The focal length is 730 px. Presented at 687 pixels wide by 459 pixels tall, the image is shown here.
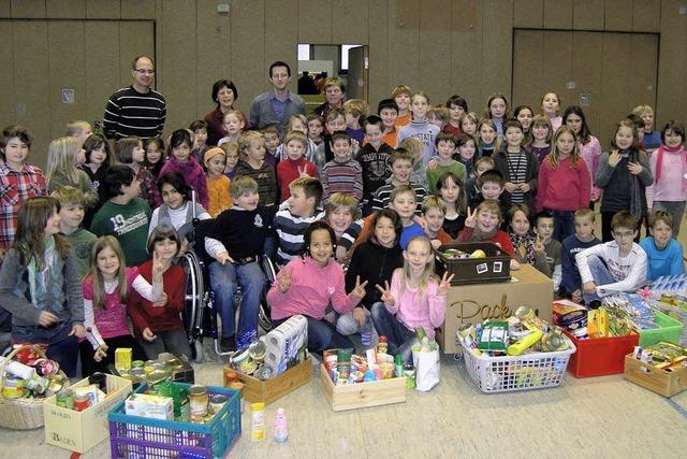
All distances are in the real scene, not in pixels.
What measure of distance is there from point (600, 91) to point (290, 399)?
8.05 meters

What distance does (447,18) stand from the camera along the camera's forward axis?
387 inches

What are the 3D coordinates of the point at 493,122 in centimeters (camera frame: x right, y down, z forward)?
(138, -99, 668)

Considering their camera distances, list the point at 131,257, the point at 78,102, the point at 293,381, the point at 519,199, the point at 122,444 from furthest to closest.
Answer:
1. the point at 78,102
2. the point at 519,199
3. the point at 131,257
4. the point at 293,381
5. the point at 122,444

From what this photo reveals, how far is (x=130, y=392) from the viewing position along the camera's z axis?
3.58 meters

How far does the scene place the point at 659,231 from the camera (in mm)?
5027

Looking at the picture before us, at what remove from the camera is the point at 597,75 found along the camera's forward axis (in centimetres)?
1030

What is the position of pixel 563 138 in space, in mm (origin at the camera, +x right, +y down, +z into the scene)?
(1738, -722, 5750)

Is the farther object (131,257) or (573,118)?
(573,118)

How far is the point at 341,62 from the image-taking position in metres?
9.90

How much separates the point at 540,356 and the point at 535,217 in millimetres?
1893

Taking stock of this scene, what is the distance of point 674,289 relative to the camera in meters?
4.75

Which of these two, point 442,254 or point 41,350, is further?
point 442,254

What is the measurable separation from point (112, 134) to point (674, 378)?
4720 mm

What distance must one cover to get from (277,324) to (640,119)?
13.7 feet

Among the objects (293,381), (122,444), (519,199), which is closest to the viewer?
(122,444)

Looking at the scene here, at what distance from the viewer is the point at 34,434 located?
3.54 metres

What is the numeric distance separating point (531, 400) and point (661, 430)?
65 centimetres

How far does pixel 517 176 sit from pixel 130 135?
3258 mm

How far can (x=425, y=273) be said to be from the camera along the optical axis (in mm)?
4328

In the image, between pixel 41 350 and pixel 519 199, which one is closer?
pixel 41 350

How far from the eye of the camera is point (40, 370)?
3.70m

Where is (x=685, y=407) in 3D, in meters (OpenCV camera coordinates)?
(1.80, 0.94, 3.83)
